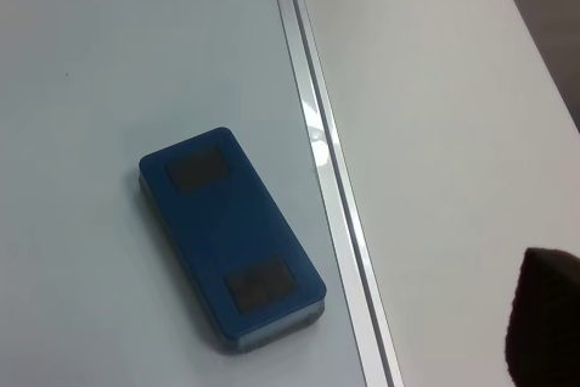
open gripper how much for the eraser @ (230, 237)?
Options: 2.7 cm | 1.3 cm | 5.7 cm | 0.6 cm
5.7 cm
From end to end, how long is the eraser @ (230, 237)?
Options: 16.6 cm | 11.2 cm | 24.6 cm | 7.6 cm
11.2 cm
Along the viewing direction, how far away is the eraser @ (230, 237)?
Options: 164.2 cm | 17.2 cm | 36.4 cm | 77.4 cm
36.4 cm
